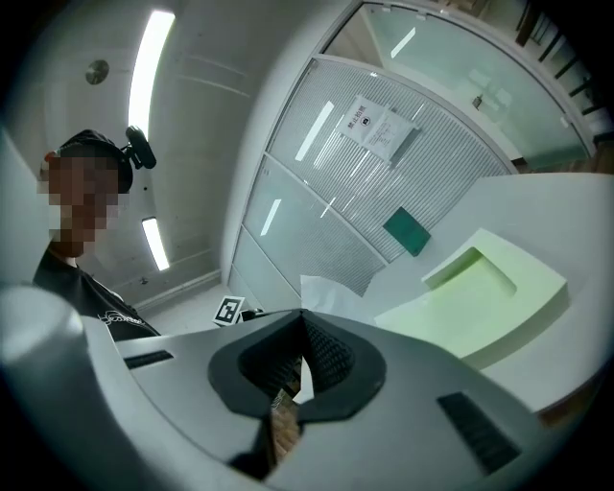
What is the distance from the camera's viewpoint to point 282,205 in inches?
54.57

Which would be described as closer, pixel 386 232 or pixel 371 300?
pixel 371 300

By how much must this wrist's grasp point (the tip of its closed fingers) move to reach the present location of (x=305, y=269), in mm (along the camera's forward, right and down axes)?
(1345, -8, 224)

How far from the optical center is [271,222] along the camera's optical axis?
5.094 feet

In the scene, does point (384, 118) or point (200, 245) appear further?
point (200, 245)

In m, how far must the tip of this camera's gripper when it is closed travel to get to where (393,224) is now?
0.773

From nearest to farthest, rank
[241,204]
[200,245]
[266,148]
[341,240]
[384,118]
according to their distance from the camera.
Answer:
[384,118]
[341,240]
[266,148]
[241,204]
[200,245]

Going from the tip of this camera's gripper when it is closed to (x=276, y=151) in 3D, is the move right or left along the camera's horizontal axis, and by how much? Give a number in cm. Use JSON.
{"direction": "left", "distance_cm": 28.1}

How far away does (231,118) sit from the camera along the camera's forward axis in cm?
145.2

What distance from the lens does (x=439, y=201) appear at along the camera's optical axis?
0.671 m

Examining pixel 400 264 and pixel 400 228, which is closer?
pixel 400 228

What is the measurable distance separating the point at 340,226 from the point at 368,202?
284 millimetres

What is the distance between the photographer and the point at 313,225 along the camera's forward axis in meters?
1.248

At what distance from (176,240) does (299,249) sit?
272.6cm

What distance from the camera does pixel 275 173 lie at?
4.333 ft

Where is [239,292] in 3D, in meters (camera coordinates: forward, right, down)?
(2.697, -1.367, 1.001)

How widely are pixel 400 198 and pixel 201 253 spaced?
3.555 metres

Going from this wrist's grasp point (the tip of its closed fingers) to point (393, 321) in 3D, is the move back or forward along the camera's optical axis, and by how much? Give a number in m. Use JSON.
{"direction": "forward", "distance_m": 0.286}

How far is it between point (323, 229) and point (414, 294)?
0.864 meters

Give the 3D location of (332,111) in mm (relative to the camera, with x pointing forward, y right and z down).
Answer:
(841, 186, -960)

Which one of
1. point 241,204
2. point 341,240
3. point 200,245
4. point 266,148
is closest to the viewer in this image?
point 341,240

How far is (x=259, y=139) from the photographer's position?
1.301 m

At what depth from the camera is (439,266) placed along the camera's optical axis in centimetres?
31.4

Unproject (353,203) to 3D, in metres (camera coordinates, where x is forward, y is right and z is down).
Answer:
(0.997, 0.334, -0.280)

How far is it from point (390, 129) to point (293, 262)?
1399 mm

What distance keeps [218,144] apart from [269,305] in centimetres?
261.3

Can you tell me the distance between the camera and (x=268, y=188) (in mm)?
1436
